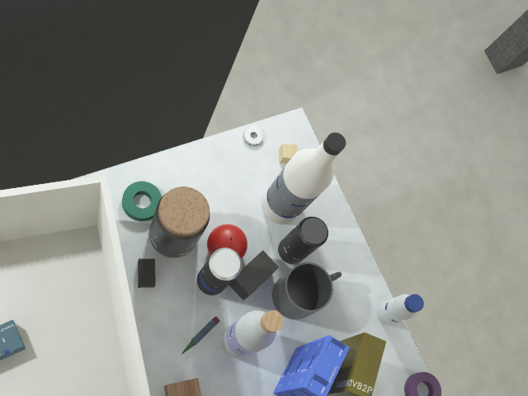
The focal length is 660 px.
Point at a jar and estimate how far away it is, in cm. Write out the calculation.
Location: (179, 222)
Edges: (154, 214), (204, 230)
Apparent span = sqrt((204 - 154)**2 + (230 - 214)**2) = 52 px
Actual span ~ 8.4 cm
Depth = focal length * actual span / apparent span = 660 * 8.4 / 52 = 106.6 cm
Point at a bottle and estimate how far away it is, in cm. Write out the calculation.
Location: (302, 181)
Edges: (288, 161), (320, 192)
Apparent span = sqrt((320 - 288)**2 + (192 - 161)**2) = 45 px
Actual span ~ 7.2 cm
Depth = focal length * actual span / apparent span = 660 * 7.2 / 45 = 105.6 cm
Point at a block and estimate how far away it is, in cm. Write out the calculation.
Location: (146, 273)
Edges: (146, 259), (146, 287)
Apparent span = 287 - 259 = 28 px
Actual span ~ 4.8 cm
Depth = focal length * actual span / apparent span = 660 * 4.8 / 28 = 113.1 cm
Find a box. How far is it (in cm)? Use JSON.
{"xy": [313, 368], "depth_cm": 98.8}
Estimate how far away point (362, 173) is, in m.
2.407
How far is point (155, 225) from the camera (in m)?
1.074
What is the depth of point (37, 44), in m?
1.187
